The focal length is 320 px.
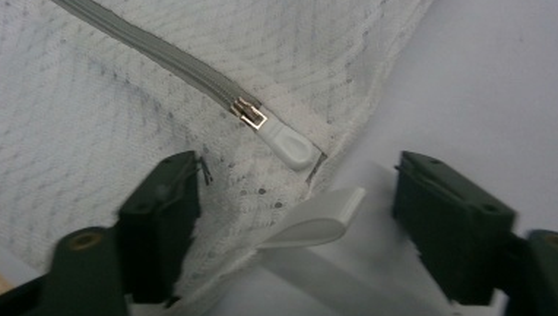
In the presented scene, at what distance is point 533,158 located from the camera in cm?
11.7

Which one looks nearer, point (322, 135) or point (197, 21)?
point (322, 135)

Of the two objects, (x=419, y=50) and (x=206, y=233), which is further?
(x=419, y=50)

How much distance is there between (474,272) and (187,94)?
0.288 ft

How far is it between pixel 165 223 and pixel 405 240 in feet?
0.272

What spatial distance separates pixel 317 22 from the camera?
12.6cm

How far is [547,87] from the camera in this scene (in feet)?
0.405

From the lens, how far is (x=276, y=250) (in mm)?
95

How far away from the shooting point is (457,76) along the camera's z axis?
124mm

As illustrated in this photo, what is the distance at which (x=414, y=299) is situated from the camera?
10.8 cm

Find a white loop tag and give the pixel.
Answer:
[319,218]

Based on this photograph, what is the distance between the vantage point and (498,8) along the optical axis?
0.435 feet

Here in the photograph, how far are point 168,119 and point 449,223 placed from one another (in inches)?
3.22

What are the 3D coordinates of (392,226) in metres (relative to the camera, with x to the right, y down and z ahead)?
(0.040, 0.024, 0.113)

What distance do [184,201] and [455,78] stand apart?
0.362 feet

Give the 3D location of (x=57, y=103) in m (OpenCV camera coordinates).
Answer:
(-0.087, -0.021, 0.121)

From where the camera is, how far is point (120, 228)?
0.065 meters

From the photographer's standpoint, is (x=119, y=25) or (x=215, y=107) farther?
(x=119, y=25)
